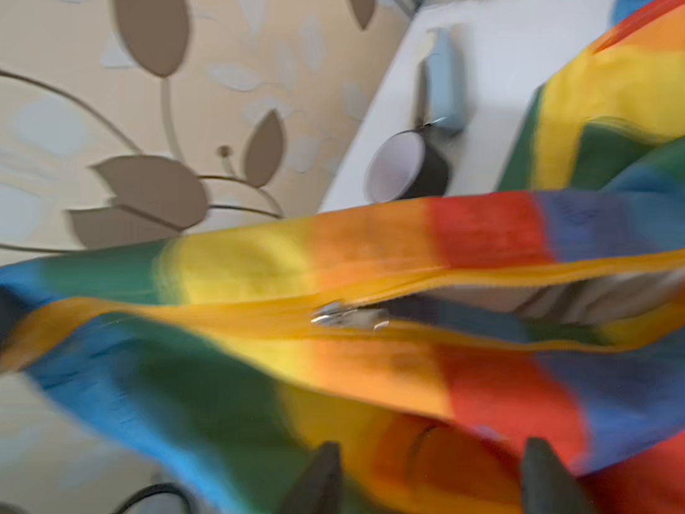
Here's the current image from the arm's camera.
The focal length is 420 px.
foreground pick, the spot at (466, 122) vs the spot at (56, 331): spot at (56, 331)
camera range to the spot at (669, 223) (cm): 17.8
camera range to the spot at (486, 89) (cm): 44.5
the spot at (590, 445) z-depth (cm): 17.5
camera depth of the spot at (126, 304) (cm): 21.0
depth of the spot at (145, 102) (cm): 57.0
